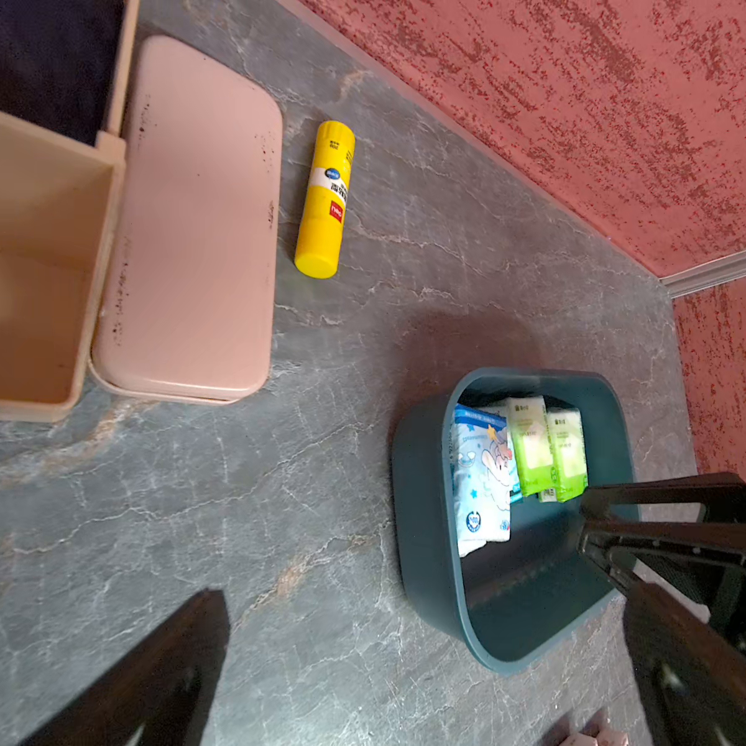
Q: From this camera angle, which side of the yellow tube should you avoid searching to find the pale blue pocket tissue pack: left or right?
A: Left
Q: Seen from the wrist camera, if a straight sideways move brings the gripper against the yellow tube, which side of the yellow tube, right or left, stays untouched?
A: Left
